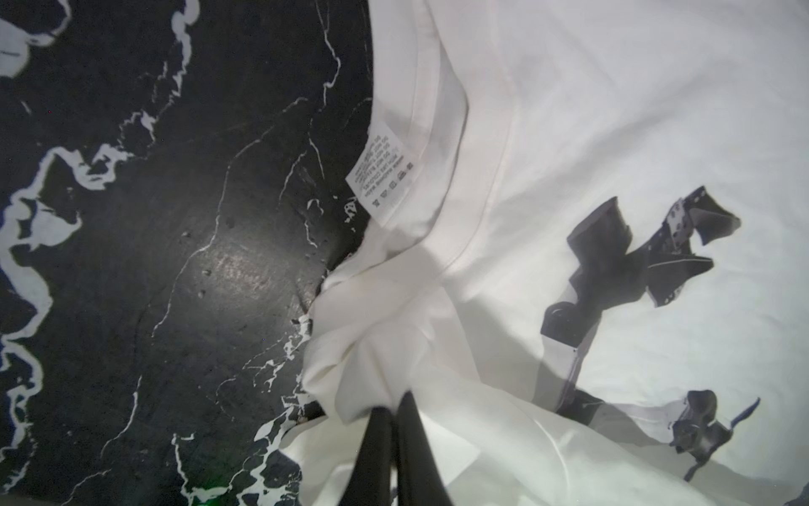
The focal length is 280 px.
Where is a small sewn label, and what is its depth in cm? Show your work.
Position in the image: (380, 178)
Edges: (358, 159), (408, 189)
Apparent span = sqrt((408 - 358)**2 + (189 - 159)**2) = 58 px
Real span ~ 2.7 cm
Distance from the camera = focal length * real span / apparent span = 280 * 2.7 / 58 = 13.0 cm
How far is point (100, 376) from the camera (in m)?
0.142
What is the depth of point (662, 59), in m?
0.134
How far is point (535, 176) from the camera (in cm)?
14.3
